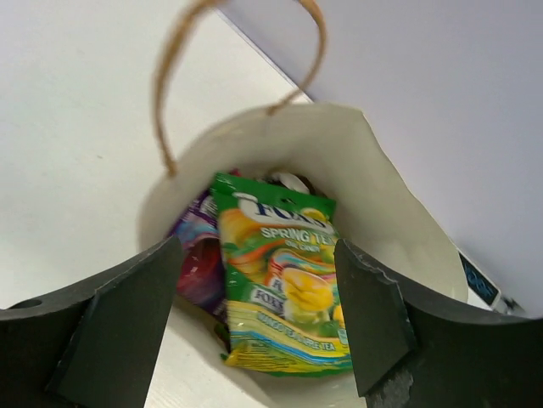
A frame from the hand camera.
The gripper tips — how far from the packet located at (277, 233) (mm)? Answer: 123
